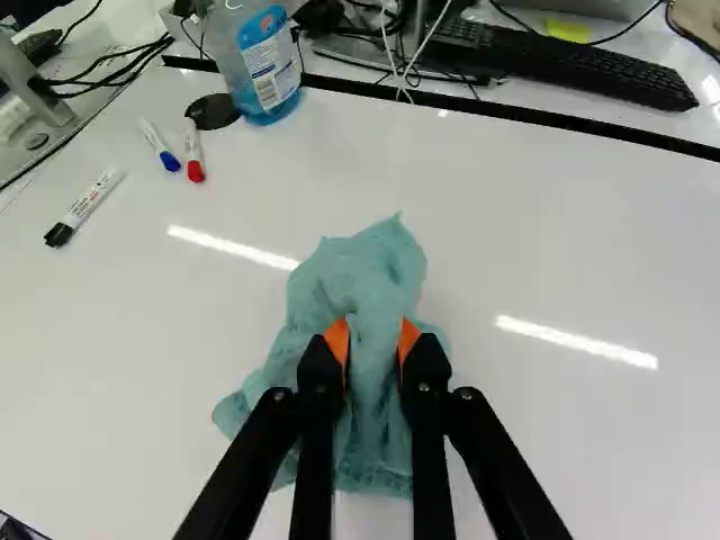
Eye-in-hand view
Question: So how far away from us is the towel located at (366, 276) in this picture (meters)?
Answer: 0.145 m.

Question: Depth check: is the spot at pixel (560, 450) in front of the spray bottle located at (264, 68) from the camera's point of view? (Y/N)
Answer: Y.

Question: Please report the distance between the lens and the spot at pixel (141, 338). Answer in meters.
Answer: 0.258 m.

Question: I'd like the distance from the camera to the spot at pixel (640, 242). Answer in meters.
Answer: 0.304 m.

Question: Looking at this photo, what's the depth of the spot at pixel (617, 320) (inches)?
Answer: 10.4 in.

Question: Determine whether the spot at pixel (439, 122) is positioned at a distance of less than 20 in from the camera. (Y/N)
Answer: Y.

